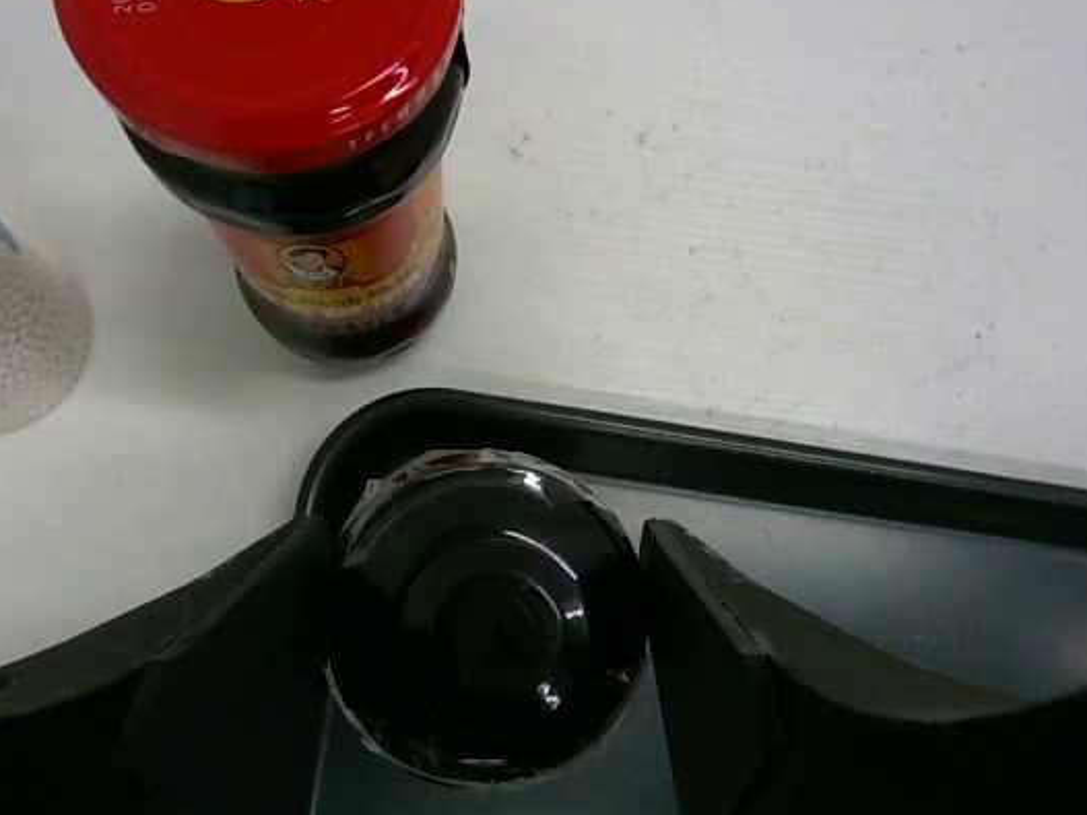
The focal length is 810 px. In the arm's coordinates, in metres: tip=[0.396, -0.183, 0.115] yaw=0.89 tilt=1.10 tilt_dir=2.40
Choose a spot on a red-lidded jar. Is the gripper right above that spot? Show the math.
Red-lidded jar: at (283, 81)
Where the gripper would land: (483, 538)
Gap right in the image: about -0.035 m
Gap up in the image: about 0.068 m
Image right, in the arm's axes = (cos(yaw), sin(yaw)) = (cos(0.89), sin(0.89)) = (0.629, 0.777)
Image up, in the arm's axes = (-sin(yaw), cos(yaw)) = (-0.777, 0.629)
Move = gap right * image right + gap up * image up = -0.035 * (0.629, 0.777) + 0.068 * (-0.777, 0.629) = (-0.075, 0.016) m
New position = tip + move = (0.396, -0.183) + (-0.075, 0.016) = (0.321, -0.167) m
Distance to move = sqrt((-0.075)^2 + 0.016^2) = 0.077 m
Lined up (within 0.02 m)? 0.077 >= 0.02, so no
